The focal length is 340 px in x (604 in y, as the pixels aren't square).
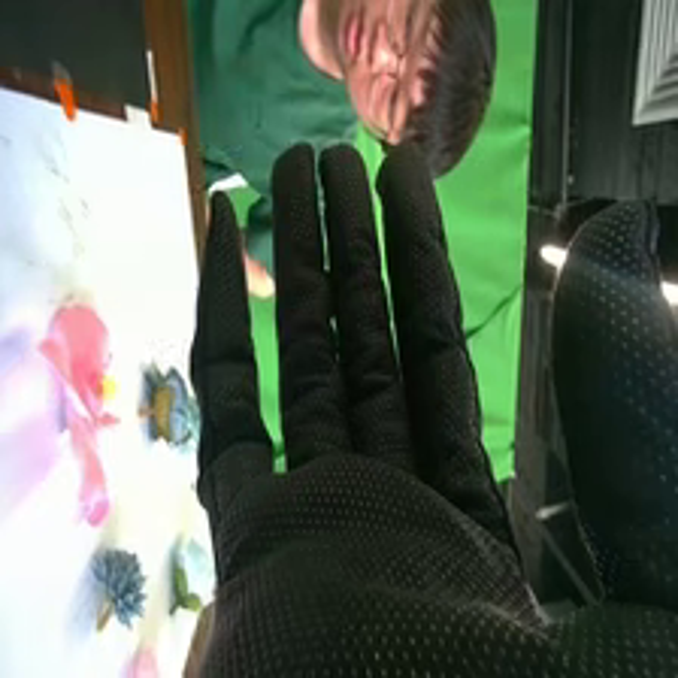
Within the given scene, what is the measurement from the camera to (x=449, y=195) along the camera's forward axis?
1614 millimetres

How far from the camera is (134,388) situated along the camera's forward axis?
28.0cm

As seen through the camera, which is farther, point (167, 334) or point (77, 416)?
point (167, 334)

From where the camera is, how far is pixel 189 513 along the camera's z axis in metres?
0.372

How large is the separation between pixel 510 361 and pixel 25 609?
6.330 feet

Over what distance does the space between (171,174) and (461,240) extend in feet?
4.918

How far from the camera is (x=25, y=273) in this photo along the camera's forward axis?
18.2 cm

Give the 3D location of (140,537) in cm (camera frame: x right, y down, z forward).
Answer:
(-16.6, 9.3, 27.9)

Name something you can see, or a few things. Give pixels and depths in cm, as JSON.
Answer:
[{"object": "pink flower", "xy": [80, 364], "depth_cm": 21.5}]

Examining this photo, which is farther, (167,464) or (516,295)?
(516,295)

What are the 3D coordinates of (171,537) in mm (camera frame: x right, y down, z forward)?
(-166, 110, 330)

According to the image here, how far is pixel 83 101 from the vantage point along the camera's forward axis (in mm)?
237

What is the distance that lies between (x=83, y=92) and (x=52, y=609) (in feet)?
0.622

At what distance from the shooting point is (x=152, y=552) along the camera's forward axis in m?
0.296

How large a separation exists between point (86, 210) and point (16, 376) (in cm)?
8.3

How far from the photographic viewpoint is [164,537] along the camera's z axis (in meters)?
0.319

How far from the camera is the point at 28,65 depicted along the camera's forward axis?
0.640ft
